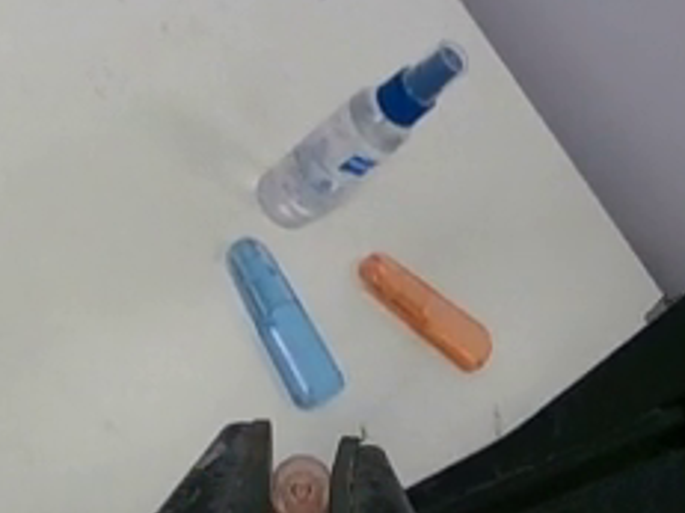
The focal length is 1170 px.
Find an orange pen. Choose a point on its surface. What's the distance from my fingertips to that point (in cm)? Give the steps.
Where the fingertips would meet: pixel (302, 464), depth ≈ 14.9 cm
Orange pen: pixel (452, 330), depth ≈ 61.0 cm
Forward = object depth − fingertip depth = 61.0 − 14.9 = 46.1 cm
Right of the fingertips ≈ 5.9 cm
Down from the fingertips ≈ -1.8 cm
Distance = √(forward² + right² + down²) = √(46.1² + 5.9² + (-1.8)²) = 46.5 cm
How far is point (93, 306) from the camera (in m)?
0.488
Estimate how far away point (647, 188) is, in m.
0.806
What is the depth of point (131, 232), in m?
0.517
